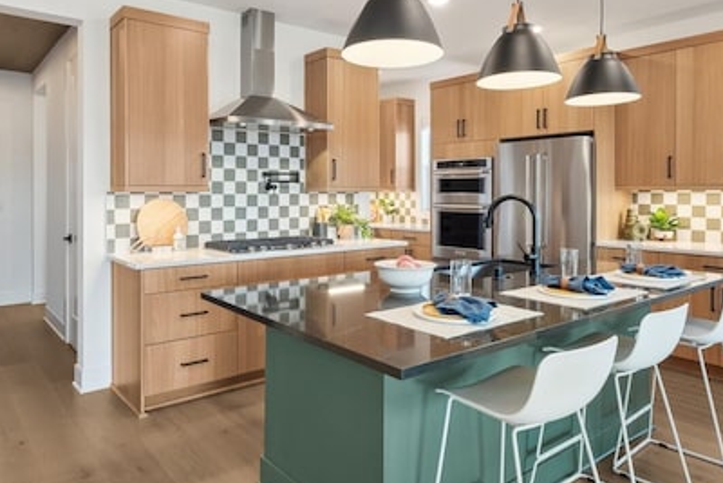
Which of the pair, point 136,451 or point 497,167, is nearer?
point 136,451

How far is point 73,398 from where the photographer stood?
11.3 feet

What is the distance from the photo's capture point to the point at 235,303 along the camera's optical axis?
198 cm

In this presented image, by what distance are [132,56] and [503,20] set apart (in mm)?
2882

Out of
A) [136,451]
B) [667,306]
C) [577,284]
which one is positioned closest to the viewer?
[577,284]

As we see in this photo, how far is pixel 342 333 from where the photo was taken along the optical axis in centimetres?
165

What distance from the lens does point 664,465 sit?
2734 millimetres

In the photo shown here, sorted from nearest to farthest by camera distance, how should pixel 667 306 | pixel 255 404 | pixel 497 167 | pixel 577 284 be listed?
pixel 577 284
pixel 255 404
pixel 667 306
pixel 497 167

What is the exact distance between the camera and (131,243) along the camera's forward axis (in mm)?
3741

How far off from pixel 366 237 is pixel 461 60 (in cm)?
235

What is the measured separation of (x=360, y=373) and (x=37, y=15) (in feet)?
10.3

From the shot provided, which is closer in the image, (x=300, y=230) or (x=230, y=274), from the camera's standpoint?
(x=230, y=274)

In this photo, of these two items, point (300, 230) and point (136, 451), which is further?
point (300, 230)

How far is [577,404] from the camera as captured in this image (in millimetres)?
1739

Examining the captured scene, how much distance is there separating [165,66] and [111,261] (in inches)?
52.8

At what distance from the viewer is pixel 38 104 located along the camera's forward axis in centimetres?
582

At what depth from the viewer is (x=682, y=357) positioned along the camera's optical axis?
423 centimetres

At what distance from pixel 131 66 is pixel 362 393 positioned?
2615 millimetres

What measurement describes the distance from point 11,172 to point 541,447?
20.1ft

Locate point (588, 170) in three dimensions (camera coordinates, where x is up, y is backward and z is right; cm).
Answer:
(56, -437, 177)

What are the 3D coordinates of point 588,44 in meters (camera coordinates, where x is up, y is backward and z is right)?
(1.83, -5.07, 2.09)

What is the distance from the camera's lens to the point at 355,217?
476 cm

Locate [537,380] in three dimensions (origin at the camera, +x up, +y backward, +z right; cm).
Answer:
(-38, -157, 48)
